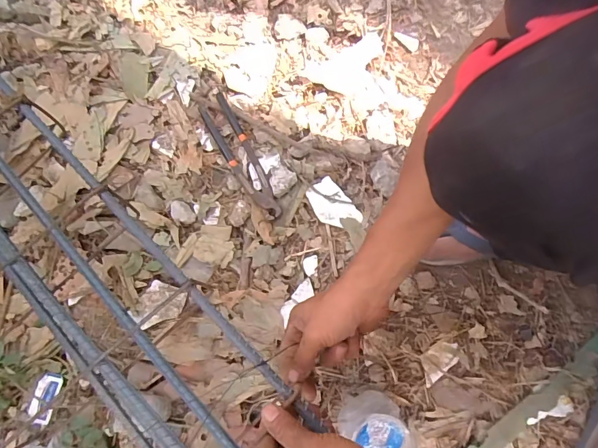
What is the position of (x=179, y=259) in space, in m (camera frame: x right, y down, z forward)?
(-0.165, 0.050, 0.570)

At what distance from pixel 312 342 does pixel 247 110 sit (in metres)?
0.381

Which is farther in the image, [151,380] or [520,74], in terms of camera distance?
[151,380]

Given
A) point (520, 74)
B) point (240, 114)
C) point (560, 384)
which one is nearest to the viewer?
point (520, 74)

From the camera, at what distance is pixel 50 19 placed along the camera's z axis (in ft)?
2.166

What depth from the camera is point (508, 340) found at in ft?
1.713

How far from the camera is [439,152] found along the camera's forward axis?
218 millimetres

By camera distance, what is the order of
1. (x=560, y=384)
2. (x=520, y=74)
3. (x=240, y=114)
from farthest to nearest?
1. (x=240, y=114)
2. (x=560, y=384)
3. (x=520, y=74)

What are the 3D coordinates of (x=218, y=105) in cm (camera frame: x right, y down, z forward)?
(-12.4, -18.1, 63.2)

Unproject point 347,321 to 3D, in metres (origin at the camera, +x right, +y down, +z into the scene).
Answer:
(0.048, 0.098, 0.411)

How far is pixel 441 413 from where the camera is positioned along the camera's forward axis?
50.9 cm

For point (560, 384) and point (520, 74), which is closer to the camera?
point (520, 74)

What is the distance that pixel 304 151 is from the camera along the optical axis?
60.2 centimetres

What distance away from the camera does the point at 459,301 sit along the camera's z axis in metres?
0.540

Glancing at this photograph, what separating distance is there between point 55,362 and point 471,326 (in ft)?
1.786

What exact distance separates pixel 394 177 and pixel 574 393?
1.136 ft

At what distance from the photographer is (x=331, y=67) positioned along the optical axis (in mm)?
635

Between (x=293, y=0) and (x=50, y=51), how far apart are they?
389 mm

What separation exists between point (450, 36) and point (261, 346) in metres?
0.547

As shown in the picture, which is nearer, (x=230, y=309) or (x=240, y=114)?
(x=230, y=309)

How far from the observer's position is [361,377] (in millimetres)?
526

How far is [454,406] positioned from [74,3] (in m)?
0.817

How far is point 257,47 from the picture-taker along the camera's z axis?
66.1 cm
